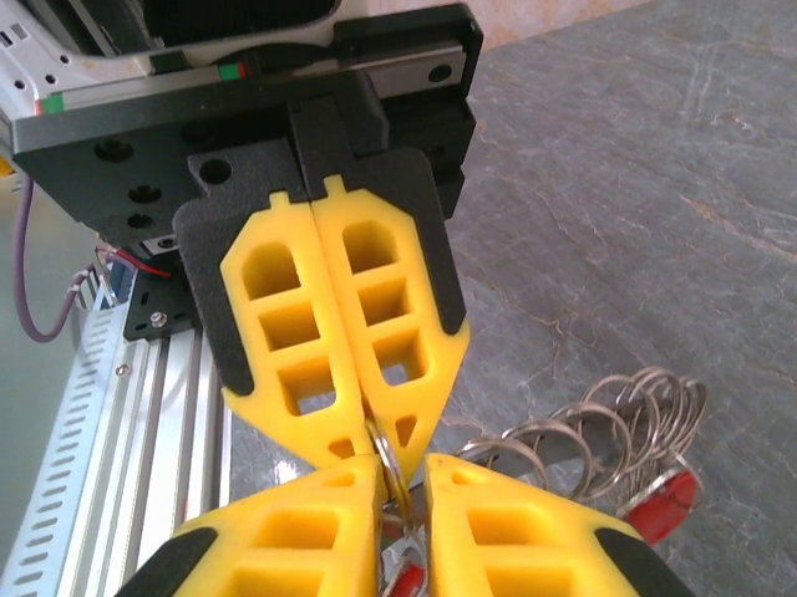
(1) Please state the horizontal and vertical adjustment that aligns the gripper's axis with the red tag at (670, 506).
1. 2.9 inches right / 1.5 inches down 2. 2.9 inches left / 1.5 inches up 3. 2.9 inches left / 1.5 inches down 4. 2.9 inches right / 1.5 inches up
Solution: 1. 2.9 inches right / 1.5 inches down
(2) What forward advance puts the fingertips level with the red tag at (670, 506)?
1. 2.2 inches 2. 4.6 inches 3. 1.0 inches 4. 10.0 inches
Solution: 3. 1.0 inches
